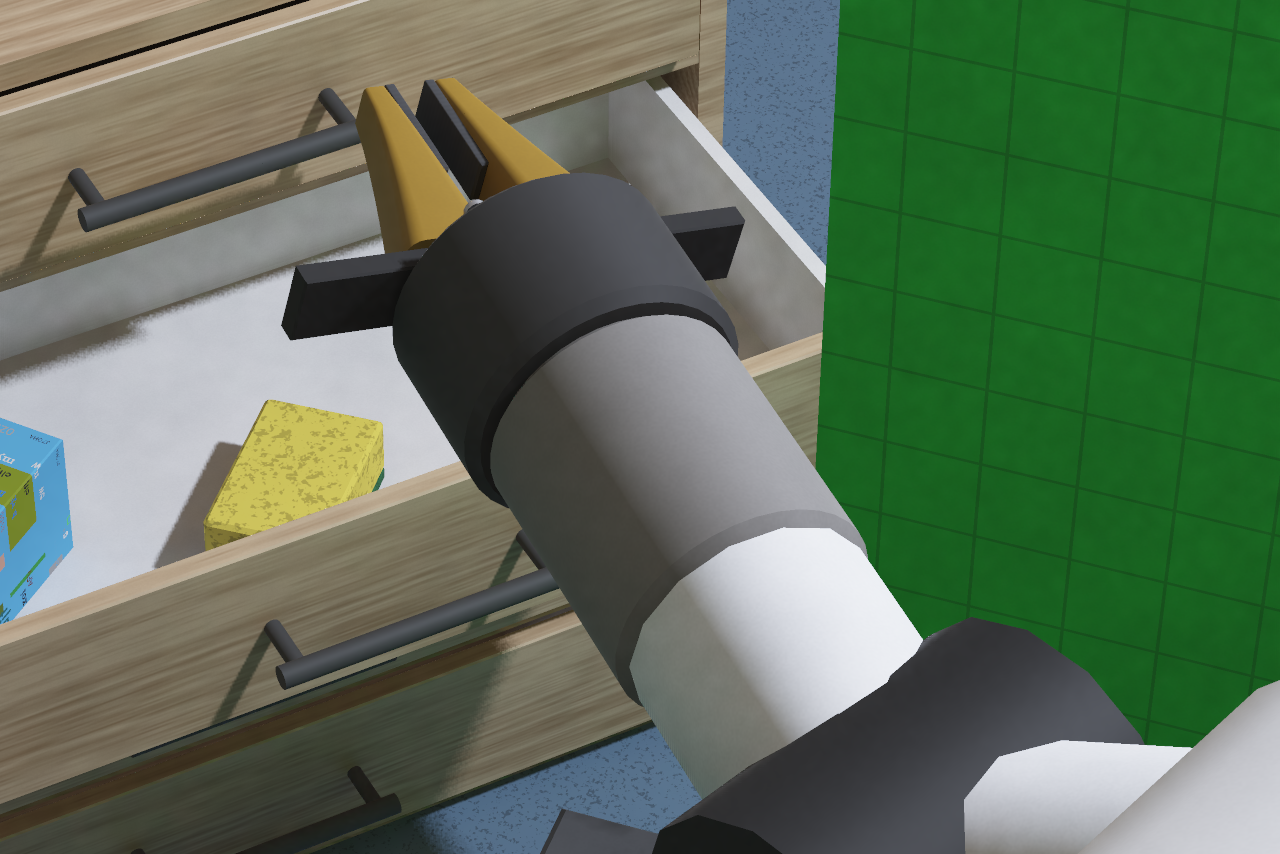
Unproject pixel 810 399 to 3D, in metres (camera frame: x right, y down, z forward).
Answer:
(0.077, -0.012, 2.108)

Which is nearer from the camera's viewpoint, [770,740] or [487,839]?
[770,740]

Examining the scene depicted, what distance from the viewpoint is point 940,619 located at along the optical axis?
1.63 metres

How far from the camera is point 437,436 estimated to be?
7.160ft

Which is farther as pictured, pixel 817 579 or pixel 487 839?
pixel 487 839

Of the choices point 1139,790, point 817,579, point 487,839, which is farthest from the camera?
point 487,839

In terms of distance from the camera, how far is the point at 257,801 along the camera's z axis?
7.864 ft

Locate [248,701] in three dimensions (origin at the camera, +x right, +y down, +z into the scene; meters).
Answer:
(-0.172, 0.121, 2.047)

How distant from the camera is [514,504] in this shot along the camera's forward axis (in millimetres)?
975

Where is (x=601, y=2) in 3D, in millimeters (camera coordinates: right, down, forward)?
(-18, -197, 2166)

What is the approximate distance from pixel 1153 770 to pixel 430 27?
4.237 ft

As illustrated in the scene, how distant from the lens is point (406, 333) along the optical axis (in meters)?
1.00

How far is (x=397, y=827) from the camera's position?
2.48 metres

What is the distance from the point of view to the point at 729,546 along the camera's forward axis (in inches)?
36.62

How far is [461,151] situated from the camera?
3.420 feet

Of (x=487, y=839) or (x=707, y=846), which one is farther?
(x=487, y=839)

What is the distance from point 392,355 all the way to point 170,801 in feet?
0.95

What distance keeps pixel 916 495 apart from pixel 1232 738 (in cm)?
94.8

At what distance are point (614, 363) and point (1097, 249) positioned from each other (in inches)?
21.85

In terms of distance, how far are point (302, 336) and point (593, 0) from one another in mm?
1180

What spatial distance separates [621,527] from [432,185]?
11.5 cm

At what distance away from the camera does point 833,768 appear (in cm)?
88.2

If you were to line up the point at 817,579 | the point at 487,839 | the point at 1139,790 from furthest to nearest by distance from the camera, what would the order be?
the point at 487,839 > the point at 817,579 > the point at 1139,790
